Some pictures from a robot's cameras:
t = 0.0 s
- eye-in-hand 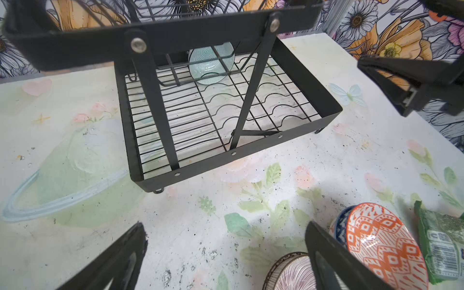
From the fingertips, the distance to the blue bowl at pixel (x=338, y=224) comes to 229 millimeters.
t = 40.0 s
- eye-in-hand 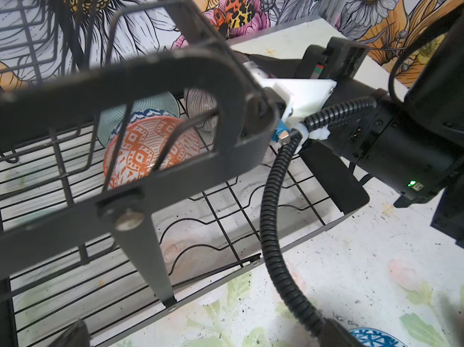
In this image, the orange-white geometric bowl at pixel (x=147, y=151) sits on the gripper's left.
